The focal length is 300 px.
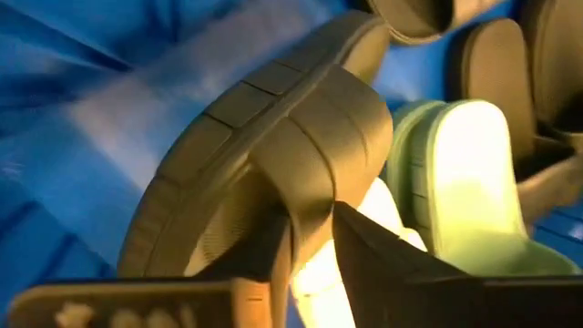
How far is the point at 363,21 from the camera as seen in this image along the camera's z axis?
0.438ft

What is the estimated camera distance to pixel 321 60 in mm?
116

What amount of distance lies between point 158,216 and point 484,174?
249 millimetres

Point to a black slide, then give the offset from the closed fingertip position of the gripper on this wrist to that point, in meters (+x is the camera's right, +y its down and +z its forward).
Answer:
(272, 173), offset (-0.016, -0.015, -0.018)

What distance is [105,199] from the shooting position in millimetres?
221

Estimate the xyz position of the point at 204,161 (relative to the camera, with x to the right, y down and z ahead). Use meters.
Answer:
(-0.027, 0.000, 0.093)

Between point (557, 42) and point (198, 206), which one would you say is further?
point (557, 42)

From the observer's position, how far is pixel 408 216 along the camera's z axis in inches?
10.02

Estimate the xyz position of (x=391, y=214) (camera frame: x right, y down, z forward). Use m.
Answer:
(0.077, 0.040, 0.227)

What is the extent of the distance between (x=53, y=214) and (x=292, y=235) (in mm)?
207

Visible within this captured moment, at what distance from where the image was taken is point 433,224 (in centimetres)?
23.4

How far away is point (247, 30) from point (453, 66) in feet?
0.643

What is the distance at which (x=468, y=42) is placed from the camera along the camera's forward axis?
27.1 centimetres

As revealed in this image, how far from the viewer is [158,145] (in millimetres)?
225

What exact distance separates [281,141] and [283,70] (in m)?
0.033

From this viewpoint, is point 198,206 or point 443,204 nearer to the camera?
point 198,206

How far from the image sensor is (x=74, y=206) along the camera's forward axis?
214 mm

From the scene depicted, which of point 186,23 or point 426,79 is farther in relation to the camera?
point 426,79
